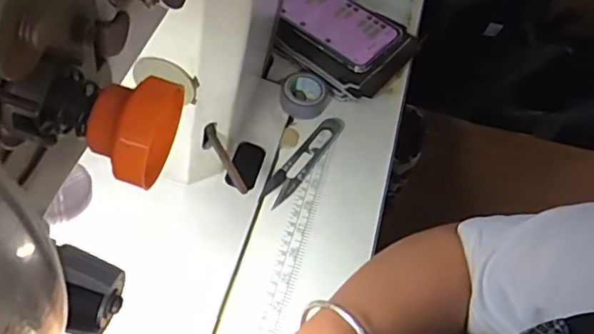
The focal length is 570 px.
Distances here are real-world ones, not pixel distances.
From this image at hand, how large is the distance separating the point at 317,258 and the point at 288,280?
0.108ft

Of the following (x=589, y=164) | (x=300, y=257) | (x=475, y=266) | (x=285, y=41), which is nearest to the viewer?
(x=475, y=266)

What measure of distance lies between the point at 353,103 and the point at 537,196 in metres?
0.328

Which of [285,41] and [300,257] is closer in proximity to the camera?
[300,257]

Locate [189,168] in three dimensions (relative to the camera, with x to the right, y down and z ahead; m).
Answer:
(-0.097, 0.001, 0.512)

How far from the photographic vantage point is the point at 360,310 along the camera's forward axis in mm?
350

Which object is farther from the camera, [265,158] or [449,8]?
[449,8]

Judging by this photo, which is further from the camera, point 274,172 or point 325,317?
point 274,172

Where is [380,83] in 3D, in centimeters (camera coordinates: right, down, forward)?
(8.8, -8.9, 59.9)

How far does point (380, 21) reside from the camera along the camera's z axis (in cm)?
62.4

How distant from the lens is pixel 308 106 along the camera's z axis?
22.57 inches

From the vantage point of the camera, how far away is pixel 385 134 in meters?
0.584

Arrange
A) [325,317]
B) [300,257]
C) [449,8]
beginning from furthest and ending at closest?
[449,8] → [300,257] → [325,317]

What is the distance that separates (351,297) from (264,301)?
0.126 meters

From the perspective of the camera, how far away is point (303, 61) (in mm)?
610

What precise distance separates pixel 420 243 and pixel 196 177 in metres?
0.213

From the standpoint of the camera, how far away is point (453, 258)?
400 mm

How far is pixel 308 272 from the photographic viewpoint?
1.599 ft

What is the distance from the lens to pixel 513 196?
0.769 meters

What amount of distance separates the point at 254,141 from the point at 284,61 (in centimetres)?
11.6

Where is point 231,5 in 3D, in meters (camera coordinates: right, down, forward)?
(-0.041, -0.101, 0.354)

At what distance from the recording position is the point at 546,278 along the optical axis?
1.125 ft
